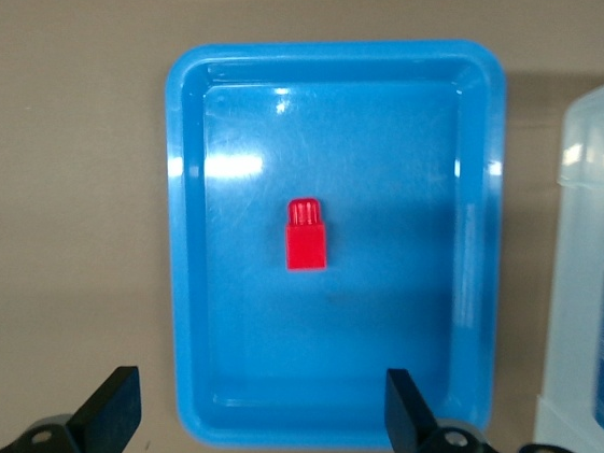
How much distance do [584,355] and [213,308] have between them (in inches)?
11.87

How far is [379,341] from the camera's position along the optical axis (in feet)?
1.218

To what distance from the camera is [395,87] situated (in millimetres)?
351

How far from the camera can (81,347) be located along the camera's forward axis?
0.370 m

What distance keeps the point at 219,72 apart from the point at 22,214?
0.704 ft

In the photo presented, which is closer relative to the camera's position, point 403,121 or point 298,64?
point 298,64

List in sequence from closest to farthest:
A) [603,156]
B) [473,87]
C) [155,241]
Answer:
1. [603,156]
2. [473,87]
3. [155,241]

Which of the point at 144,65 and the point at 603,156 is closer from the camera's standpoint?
the point at 603,156

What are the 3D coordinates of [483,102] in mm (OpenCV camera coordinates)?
(141, -96, 329)

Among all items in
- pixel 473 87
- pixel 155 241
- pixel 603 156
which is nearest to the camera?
pixel 603 156

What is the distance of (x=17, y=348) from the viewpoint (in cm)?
36.9

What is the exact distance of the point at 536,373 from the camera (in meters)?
0.376

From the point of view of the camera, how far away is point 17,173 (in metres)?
0.355

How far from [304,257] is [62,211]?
21.6 centimetres

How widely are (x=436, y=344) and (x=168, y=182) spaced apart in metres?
0.275

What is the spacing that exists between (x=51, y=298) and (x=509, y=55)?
448 mm

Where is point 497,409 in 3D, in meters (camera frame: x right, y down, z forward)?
(0.178, 0.166, 0.378)

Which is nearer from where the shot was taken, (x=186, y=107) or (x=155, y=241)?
(x=186, y=107)

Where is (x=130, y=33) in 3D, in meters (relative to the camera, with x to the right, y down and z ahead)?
(-0.144, -0.161, 0.346)

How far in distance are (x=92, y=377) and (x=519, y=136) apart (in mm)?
433

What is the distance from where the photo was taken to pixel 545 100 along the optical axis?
354mm

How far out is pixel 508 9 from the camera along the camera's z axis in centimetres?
34.7

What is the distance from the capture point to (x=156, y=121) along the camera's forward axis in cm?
35.3
